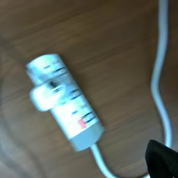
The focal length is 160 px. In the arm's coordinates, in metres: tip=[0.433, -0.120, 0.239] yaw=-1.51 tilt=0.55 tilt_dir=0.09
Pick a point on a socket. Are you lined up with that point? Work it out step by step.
Socket: pixel (66, 111)
Going straight down, the gripper lands at: (71, 119)
Error right in the image ≈ -0.010 m
Error up in the image ≈ 0.015 m
Image right, in the arm's axes = (cos(yaw), sin(yaw)) = (cos(-1.51), sin(-1.51)) = (0.061, -0.998)
Image up, in the arm's axes = (-sin(yaw), cos(yaw)) = (0.998, 0.061)
Move = error right × image right + error up × image up = -0.010 × (0.061, -0.998) + 0.015 × (0.998, 0.061) = (0.014, 0.011) m
Target = tip + move = (0.433, -0.120) + (0.014, 0.011) = (0.447, -0.109) m
Distance to move = √(0.014² + 0.011²) = 0.018 m
Lined up (within 0.02 m)? 0.018 < 0.02, so yes
